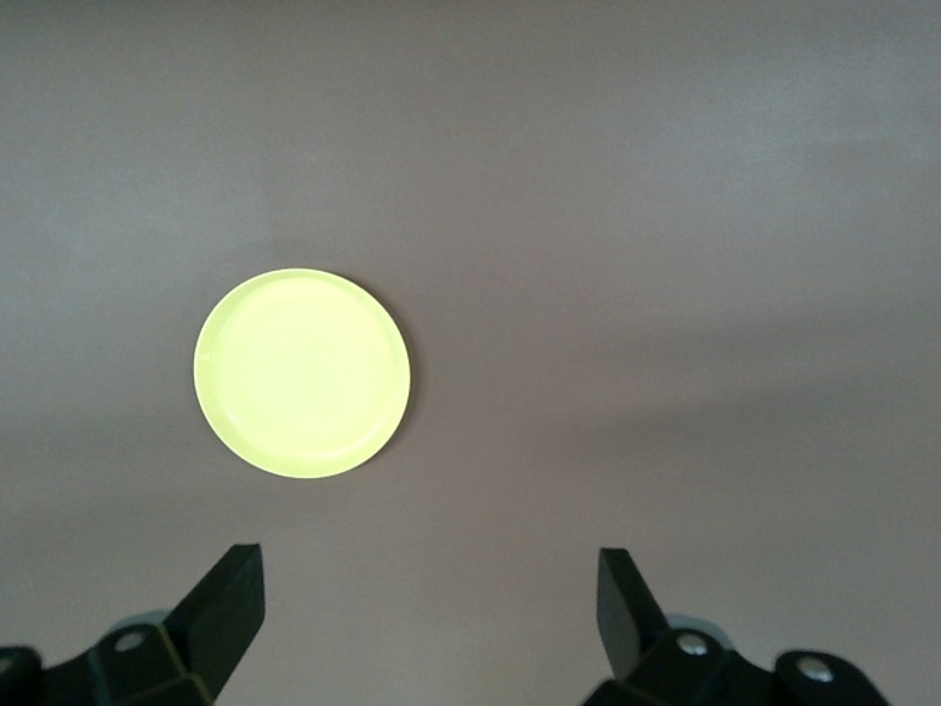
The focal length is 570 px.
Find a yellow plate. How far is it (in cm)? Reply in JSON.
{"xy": [302, 375], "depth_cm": 50.4}
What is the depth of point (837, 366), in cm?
52.0
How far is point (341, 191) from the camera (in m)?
0.48
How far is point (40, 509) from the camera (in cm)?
52.4
